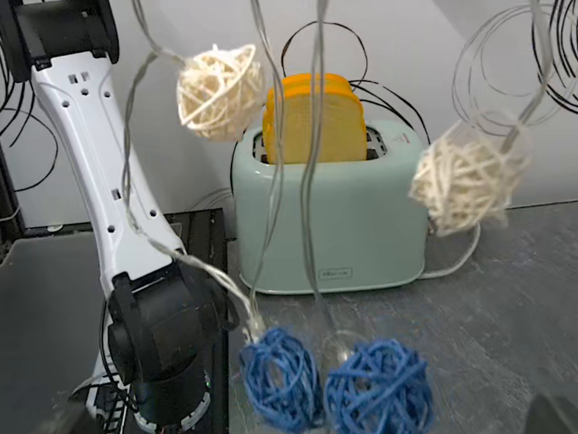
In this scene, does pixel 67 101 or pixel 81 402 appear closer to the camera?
pixel 67 101

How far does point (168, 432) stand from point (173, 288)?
13.3 centimetres

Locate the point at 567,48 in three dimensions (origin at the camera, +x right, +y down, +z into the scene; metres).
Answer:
(0.418, -0.236, 0.693)

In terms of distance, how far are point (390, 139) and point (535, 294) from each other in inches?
9.76

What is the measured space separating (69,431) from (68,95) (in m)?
0.360

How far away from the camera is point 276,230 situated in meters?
0.546

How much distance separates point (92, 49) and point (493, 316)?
492mm

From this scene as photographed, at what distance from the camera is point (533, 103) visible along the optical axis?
0.712 metres

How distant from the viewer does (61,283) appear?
648mm

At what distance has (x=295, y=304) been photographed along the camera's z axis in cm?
59.3

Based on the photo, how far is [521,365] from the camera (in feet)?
1.695

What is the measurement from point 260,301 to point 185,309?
8.06 inches

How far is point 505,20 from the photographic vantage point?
2.166 feet

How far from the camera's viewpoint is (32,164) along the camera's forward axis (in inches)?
27.11

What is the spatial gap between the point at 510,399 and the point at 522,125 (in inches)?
16.23

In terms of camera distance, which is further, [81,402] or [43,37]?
[81,402]

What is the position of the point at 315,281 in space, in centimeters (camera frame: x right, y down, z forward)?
(3.1, 6.4, 57.1)

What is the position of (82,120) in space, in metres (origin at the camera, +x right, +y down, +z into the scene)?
(-0.166, -0.075, 0.398)

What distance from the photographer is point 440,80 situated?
697mm

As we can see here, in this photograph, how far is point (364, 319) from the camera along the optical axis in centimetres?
57.6
